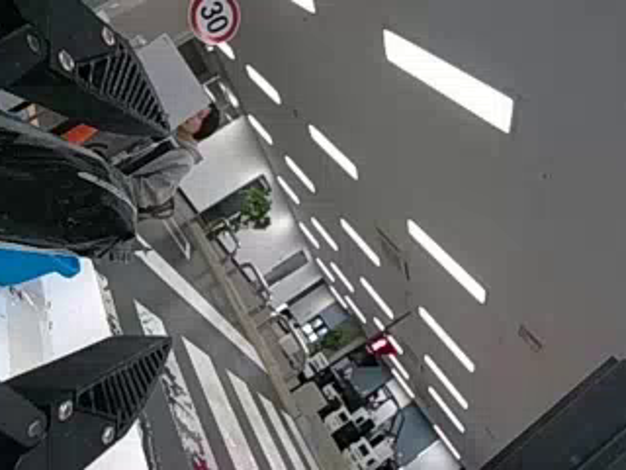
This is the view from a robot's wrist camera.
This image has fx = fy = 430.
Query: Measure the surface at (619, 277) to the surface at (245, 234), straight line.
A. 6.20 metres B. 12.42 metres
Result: A.
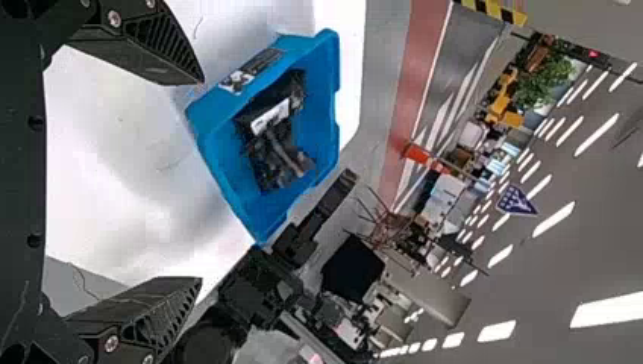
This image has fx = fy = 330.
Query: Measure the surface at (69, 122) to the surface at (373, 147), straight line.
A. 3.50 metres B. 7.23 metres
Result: A.
